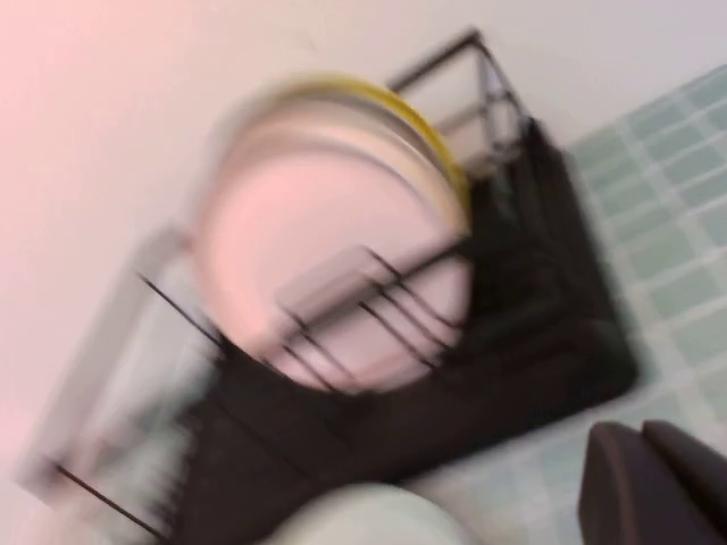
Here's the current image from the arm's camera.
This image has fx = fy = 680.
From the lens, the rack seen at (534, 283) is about 43.1 centimetres away.
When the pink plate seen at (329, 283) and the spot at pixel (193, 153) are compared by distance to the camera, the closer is the pink plate seen at (329, 283).
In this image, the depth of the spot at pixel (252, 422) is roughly 52.9 centimetres.
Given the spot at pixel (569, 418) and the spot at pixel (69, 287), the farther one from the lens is the spot at pixel (69, 287).
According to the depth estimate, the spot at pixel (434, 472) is 39.9 centimetres from the camera.
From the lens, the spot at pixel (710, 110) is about 46.0 centimetres away.
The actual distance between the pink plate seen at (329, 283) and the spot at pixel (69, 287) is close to 40.2 centimetres.
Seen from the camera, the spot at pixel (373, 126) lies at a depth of 43.8 centimetres.
